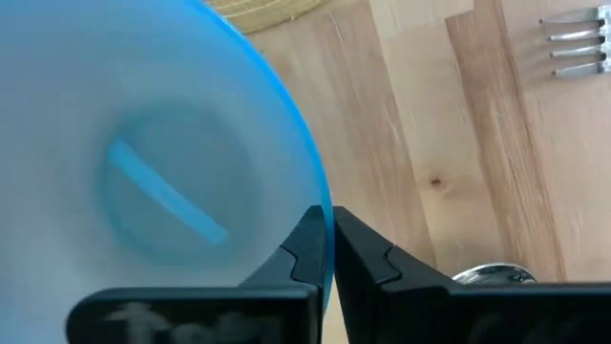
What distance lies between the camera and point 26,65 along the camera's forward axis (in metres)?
0.121

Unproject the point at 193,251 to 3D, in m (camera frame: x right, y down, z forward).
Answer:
(-0.058, 0.043, 0.162)

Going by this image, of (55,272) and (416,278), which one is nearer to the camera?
(416,278)

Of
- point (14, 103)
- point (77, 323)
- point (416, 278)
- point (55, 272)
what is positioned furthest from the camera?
point (55, 272)

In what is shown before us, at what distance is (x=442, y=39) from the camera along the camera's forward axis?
0.467 feet

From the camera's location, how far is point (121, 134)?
5.91 inches

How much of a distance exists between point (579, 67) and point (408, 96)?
0.074m

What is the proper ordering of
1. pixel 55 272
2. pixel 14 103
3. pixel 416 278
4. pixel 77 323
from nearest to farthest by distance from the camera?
pixel 77 323
pixel 416 278
pixel 14 103
pixel 55 272

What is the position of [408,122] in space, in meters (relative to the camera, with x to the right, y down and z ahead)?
(0.050, -0.023, 0.151)

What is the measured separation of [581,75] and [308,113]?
0.123 meters

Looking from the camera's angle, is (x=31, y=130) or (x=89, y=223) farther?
(x=89, y=223)

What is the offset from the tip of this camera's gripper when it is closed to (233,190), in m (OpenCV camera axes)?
(-0.046, -0.008, 0.045)

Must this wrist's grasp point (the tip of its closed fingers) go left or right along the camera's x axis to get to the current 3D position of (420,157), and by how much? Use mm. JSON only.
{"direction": "right", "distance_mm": 47}

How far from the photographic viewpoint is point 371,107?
0.152 meters

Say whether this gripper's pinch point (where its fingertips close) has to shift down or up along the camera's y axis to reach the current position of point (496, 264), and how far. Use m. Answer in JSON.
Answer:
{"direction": "down", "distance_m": 0.028}

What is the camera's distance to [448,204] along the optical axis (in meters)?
0.155

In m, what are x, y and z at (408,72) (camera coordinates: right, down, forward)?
(0.049, -0.046, 0.147)

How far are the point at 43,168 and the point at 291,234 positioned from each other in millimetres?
134

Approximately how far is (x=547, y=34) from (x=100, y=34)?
18.7 cm

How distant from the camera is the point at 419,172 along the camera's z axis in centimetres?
15.4

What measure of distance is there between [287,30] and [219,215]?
0.098 metres

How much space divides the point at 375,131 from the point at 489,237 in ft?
0.256

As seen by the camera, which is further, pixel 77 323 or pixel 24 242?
pixel 24 242

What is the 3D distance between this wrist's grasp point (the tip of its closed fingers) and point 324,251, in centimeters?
3.3

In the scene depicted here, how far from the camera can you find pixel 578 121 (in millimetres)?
140

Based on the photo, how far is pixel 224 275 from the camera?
0.157 metres

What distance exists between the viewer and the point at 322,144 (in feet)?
0.520
